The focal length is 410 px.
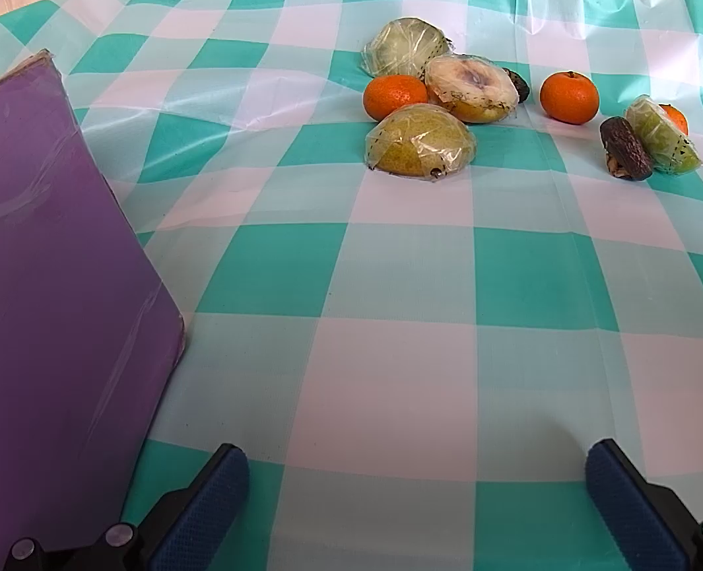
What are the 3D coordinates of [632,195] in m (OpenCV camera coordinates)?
(0.154, -0.056, 0.185)

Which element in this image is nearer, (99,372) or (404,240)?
(99,372)

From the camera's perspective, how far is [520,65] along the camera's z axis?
0.296m

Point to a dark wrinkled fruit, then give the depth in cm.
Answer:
(625, 149), 18.3 cm

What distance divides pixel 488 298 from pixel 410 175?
0.091m

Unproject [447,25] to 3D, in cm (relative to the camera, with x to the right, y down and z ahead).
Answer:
(7.2, -23.3, 30.0)

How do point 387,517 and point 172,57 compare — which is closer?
point 387,517

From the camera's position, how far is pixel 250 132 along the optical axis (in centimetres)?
28.0

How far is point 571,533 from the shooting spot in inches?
3.32

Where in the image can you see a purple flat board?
[3,296]

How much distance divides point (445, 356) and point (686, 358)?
0.315 feet

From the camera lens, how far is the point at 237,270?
177mm

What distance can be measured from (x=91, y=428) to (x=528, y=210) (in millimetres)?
197

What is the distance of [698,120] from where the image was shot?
24.0 centimetres

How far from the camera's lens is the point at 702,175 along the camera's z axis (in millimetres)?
201

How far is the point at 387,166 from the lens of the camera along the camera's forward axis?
21.2cm

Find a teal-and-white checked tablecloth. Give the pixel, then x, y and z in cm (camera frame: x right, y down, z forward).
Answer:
[407, 269], at (2.2, -0.6, 16.2)

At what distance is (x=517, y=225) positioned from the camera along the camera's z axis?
0.174 m

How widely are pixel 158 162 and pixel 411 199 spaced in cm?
18.8
